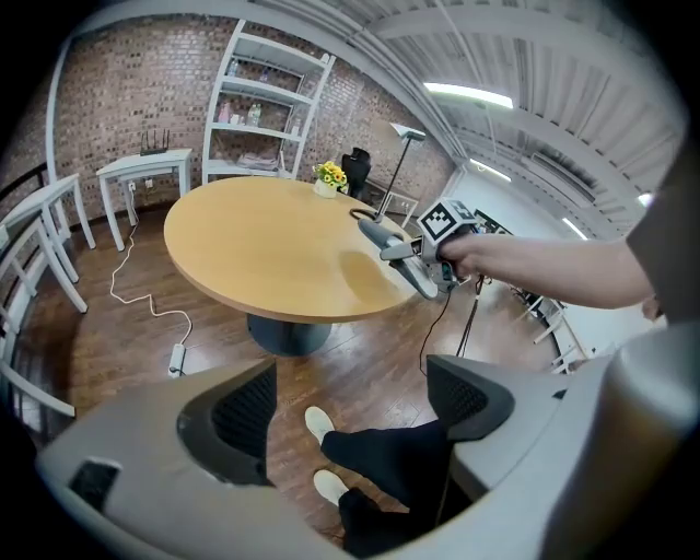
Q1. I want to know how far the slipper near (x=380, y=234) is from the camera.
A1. It's about 0.420 m away.

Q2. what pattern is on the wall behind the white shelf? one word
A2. Brick

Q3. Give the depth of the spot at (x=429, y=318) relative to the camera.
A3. Depth: 1.667 m.

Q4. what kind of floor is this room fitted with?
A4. It has a dark brown wood-look plank floor.

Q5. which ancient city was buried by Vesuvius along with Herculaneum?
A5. Pompeii

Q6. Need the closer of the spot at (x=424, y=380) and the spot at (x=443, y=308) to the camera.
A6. It's the spot at (x=424, y=380).

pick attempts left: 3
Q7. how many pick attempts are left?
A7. There are 3 pick attempts left.

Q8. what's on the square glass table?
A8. The table is actually round with a wood-coloured top, not square glass.

